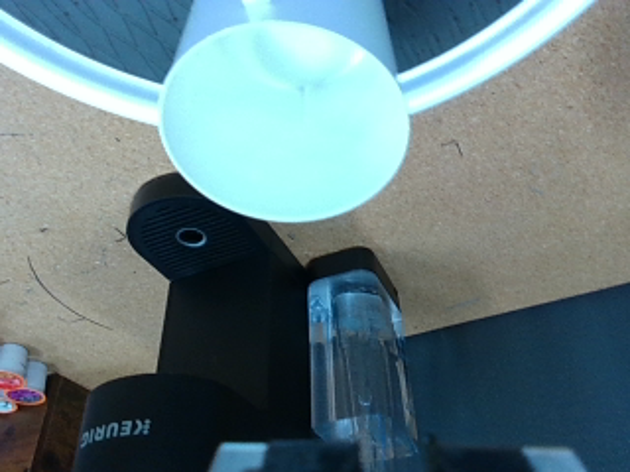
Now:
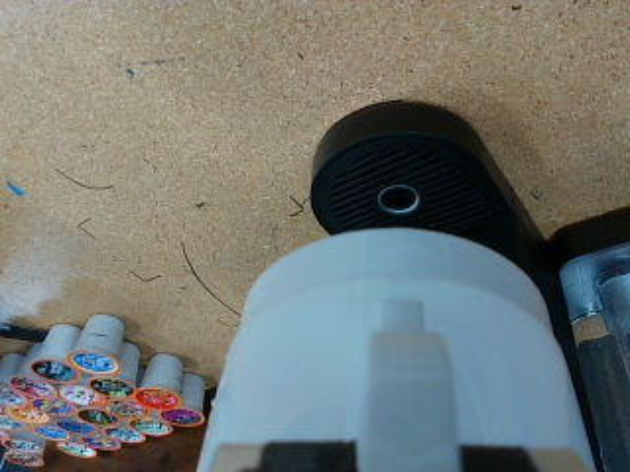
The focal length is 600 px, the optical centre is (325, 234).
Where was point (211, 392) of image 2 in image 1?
[53, 376]
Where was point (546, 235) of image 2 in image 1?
[303, 262]
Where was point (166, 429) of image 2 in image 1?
[11, 407]
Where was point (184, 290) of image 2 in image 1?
[29, 292]
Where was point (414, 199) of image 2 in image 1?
[202, 238]
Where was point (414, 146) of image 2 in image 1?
[197, 205]
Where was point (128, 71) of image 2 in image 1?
out of view
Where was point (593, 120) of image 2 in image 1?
hidden
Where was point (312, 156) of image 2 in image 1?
[129, 202]
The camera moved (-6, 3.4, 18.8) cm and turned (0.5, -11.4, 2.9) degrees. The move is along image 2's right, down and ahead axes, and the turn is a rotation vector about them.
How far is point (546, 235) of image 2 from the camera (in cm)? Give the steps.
Match in image 1: (303, 262)
Lens distortion: small
Corrected for the turn = (303, 262) rotated by (-0.5, 11.4, -2.9) degrees = (425, 266)
Disparity in x = 425 - 546 = -121 px
Pixels from centre = 425 - 325 = 100 px
Depth = (focal length · move right - pixels from centre · move ahead) / disparity = (600 · (-6) - 100 · 18.8) / (-121) = (-3600 - 1880) / (-121) = -5480 / (-121) = 45.3 cm
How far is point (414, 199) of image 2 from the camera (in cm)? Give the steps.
Match in image 1: (202, 238)
Lens distortion: small
Corrected for the turn = (202, 238) rotated by (-0.5, 11.4, -2.9) degrees = (323, 246)
Disparity in x = 323 - 414 = -91 px
Pixels from centre = 323 - 325 = -2 px
Depth = (focal length · move right - pixels from centre · move ahead) / disparity = (600 · (-6) - (-2) · 18.8) / (-91) = (-3600 - (-37.6)) / (-91) = -3562.4 / (-91) = 39.1 cm
